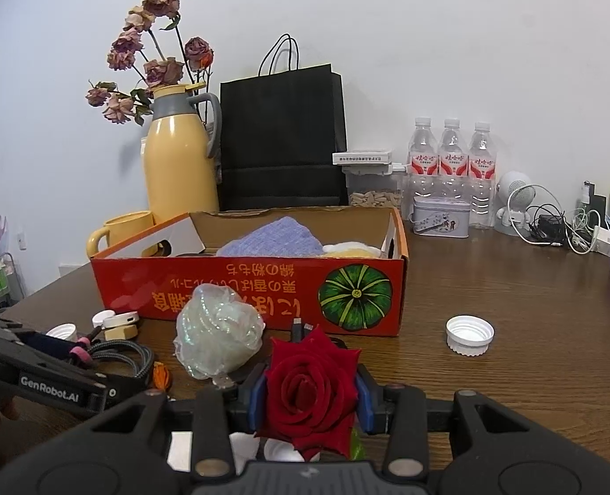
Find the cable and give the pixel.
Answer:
[129, 355]

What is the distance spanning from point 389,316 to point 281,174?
0.456 m

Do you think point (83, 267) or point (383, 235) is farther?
point (83, 267)

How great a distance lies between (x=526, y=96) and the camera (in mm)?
546

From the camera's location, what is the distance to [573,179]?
557mm

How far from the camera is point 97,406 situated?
5.46 inches

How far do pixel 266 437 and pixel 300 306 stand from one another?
0.167 m

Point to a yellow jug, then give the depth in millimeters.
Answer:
(177,170), 553 millimeters

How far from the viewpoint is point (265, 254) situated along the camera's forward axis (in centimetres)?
36.9

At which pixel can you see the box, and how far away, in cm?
(244, 285), 27.5 cm

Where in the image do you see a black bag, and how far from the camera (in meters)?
(284, 139), 0.631 meters

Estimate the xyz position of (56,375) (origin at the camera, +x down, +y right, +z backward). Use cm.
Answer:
(6.0, -12.8, -12.3)

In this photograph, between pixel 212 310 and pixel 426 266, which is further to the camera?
pixel 426 266

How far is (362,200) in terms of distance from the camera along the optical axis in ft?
1.971

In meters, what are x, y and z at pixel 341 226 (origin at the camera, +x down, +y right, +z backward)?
(-0.030, 0.052, -0.474)

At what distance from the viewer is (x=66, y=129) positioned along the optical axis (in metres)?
0.928

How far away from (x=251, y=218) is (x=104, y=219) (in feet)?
2.550

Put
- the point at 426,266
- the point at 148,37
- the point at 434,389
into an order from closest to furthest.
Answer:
the point at 434,389 < the point at 426,266 < the point at 148,37

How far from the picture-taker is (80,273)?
506 mm

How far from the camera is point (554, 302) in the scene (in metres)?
0.301

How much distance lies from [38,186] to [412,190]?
1443 millimetres
